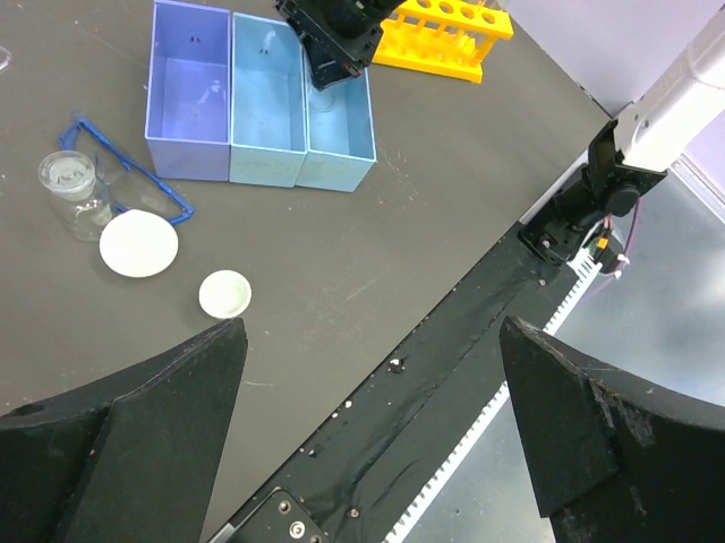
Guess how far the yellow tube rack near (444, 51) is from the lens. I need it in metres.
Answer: 0.637 m
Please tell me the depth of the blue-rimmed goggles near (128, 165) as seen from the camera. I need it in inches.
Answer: 17.8 in
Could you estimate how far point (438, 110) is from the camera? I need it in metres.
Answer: 0.622 m
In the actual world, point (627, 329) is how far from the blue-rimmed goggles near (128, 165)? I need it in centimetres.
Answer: 63.6 cm
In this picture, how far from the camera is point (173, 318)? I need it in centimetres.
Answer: 41.8 cm
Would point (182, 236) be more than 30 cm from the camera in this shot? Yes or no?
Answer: Yes
